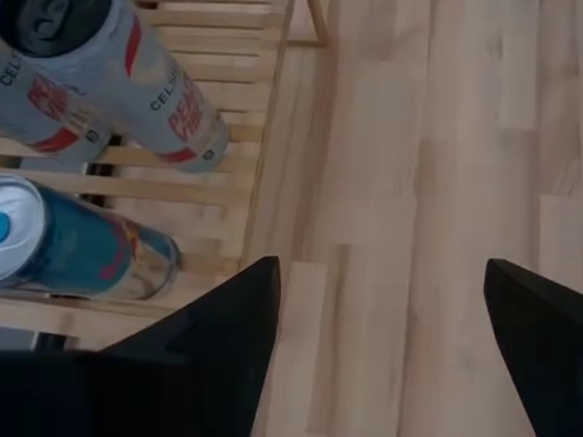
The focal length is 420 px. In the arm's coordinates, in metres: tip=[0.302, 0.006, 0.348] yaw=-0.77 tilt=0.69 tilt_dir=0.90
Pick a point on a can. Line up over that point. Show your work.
Can: at (30, 238)
Going straight down, the gripper lands at: (395, 338)
Error right in the picture ≈ -0.156 m
Error up in the picture ≈ 0.030 m
Picture right, in the arm's axes = (cos(yaw), sin(yaw)) = (cos(-0.77), sin(-0.77)) = (0.718, -0.696)
Picture up, in the arm's axes = (-sin(yaw), cos(yaw)) = (0.696, 0.718)
Move = error right × picture right + error up × picture up = -0.156 × (0.718, -0.696) + 0.030 × (0.696, 0.718) = (-0.091, 0.130) m
Target = tip + move = (0.302, 0.006) + (-0.091, 0.130) = (0.211, 0.136) m
Distance to move = √((-0.091)² + 0.130²) = 0.159 m
Already lined up (within 0.02 m)? 0.159 ≥ 0.02, so no
